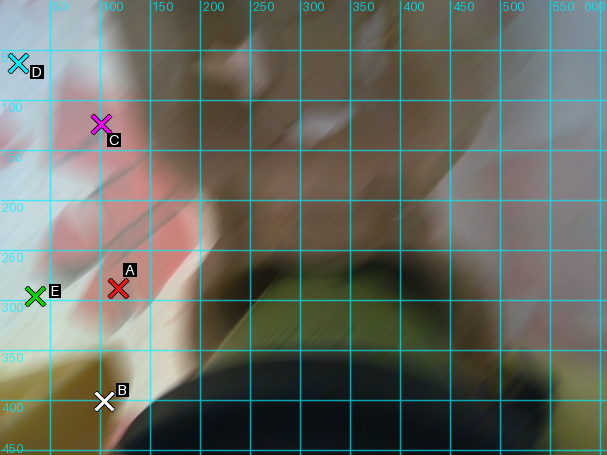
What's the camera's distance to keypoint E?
21.1 centimetres
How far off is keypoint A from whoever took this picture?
20.8 centimetres
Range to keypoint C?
17.7 centimetres
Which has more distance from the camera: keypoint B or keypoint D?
keypoint D
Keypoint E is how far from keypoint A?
5.0 centimetres
